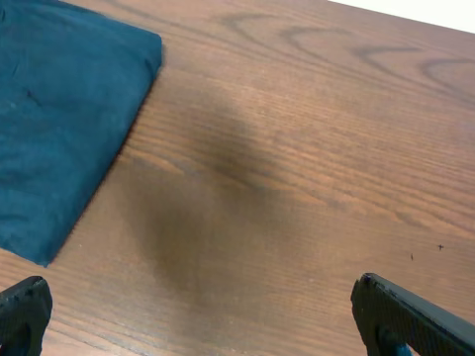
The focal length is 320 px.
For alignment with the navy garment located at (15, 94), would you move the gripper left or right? left
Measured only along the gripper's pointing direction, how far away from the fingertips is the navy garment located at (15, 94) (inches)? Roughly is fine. 10 inches
